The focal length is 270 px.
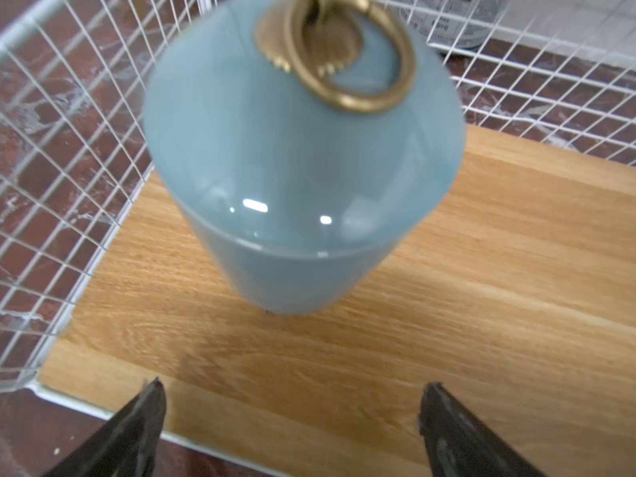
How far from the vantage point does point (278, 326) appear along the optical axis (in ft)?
0.385

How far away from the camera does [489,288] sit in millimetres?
139

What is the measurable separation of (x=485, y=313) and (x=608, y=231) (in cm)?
9.1

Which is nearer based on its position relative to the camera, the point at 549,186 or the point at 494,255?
the point at 494,255

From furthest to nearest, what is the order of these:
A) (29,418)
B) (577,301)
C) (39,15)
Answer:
(577,301) > (29,418) > (39,15)

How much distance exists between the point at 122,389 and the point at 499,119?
26.3cm

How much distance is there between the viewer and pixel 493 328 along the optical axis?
0.131 metres

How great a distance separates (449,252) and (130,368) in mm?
155

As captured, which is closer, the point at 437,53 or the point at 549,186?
the point at 549,186

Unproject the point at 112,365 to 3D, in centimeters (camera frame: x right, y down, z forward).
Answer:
(-8.5, 4.9, 10.2)

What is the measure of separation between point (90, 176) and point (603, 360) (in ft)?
0.897

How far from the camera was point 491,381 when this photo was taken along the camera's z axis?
4.82 inches

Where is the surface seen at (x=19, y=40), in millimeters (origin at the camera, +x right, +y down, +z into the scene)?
(-86, -53, 69)

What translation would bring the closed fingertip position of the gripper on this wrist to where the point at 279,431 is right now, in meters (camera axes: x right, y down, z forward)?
(-0.007, 0.019, 0.010)

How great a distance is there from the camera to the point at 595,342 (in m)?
0.136

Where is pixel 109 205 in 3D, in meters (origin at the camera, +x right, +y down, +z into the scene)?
(-0.117, -0.017, 0.139)

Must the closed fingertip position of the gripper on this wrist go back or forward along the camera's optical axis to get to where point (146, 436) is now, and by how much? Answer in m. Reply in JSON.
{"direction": "back", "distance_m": 0.018}

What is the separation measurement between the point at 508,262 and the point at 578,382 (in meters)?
0.053

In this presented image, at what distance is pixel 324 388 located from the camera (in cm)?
11.1

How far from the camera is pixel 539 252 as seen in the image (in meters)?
0.150

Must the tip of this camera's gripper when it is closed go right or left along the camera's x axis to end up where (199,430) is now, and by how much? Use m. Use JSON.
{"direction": "left", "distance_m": 0.037}

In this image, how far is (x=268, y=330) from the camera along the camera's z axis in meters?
0.116

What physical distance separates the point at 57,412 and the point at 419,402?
152mm

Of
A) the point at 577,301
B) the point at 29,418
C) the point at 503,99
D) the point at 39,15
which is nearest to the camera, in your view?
the point at 39,15

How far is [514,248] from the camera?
14.9 centimetres

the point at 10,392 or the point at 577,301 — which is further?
the point at 577,301

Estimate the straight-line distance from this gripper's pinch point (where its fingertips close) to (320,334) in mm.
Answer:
29
